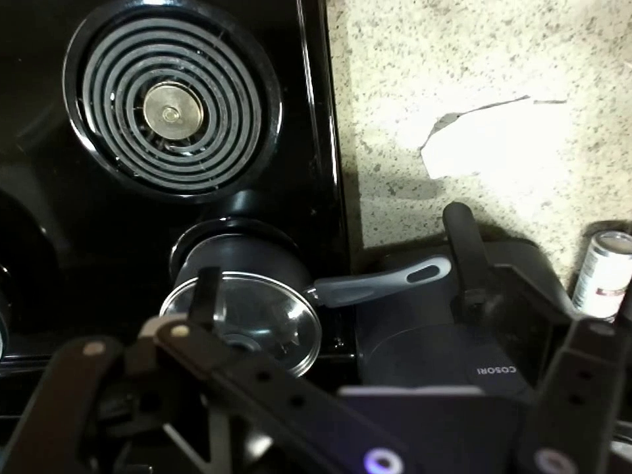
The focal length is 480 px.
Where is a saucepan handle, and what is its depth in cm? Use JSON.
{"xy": [335, 291], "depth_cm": 53.1}
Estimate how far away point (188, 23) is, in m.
0.454
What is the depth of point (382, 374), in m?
0.538
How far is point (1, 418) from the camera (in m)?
0.802
